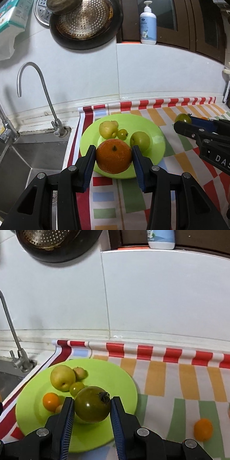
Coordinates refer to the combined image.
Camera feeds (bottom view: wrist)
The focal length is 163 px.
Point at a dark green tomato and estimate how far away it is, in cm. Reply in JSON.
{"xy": [92, 407], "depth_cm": 10.6}
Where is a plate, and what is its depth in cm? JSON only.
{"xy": [121, 384], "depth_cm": 29.3}
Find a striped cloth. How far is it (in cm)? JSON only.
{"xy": [209, 387], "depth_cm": 26.2}
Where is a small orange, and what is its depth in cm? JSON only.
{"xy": [51, 402], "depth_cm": 25.8}
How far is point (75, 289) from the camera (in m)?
0.359
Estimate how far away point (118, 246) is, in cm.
32.1
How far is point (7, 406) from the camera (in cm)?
29.8
